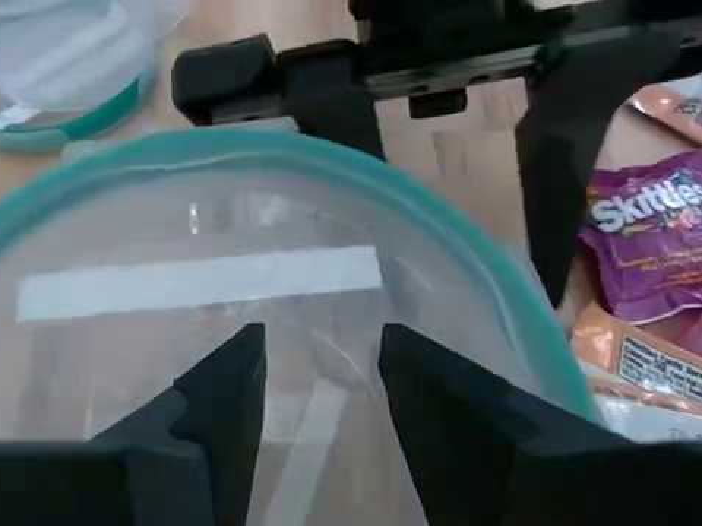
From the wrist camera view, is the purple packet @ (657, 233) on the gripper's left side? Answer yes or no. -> No.
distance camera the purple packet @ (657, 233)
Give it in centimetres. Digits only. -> 21.1
